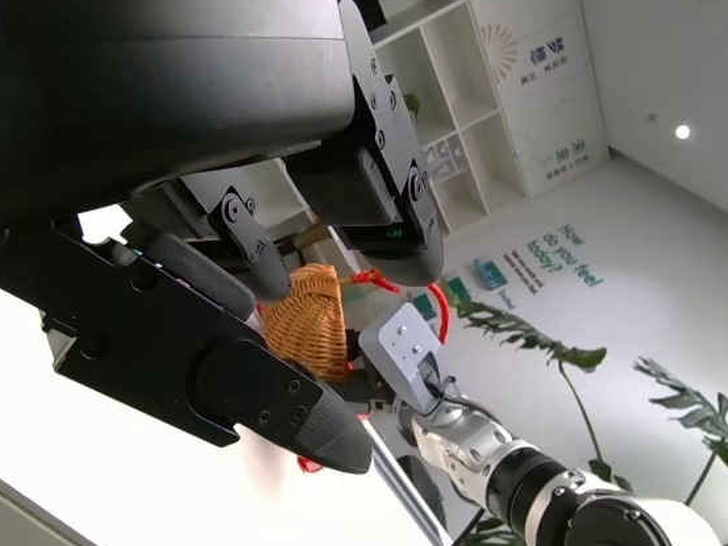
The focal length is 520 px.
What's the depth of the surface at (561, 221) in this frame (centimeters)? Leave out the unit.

396.4

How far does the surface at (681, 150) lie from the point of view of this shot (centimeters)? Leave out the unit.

340.1

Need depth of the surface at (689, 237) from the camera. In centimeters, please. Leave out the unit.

334.8

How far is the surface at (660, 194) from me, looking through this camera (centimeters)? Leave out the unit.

372.1

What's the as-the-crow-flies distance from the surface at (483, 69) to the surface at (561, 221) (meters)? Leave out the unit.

1.270

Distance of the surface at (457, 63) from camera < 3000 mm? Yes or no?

no

